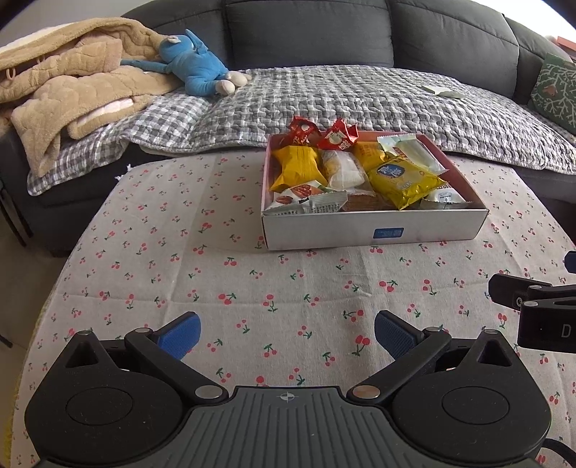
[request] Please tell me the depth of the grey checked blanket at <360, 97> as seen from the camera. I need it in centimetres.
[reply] 44.8 centimetres
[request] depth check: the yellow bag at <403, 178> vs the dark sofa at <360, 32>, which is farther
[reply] the dark sofa
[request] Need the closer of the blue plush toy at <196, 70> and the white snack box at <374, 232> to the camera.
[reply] the white snack box
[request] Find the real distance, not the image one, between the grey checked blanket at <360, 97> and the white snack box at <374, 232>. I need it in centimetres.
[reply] 33.8 centimetres
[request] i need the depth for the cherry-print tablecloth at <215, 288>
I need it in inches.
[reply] 10.3 inches
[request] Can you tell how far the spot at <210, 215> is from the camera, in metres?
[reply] 0.337 metres
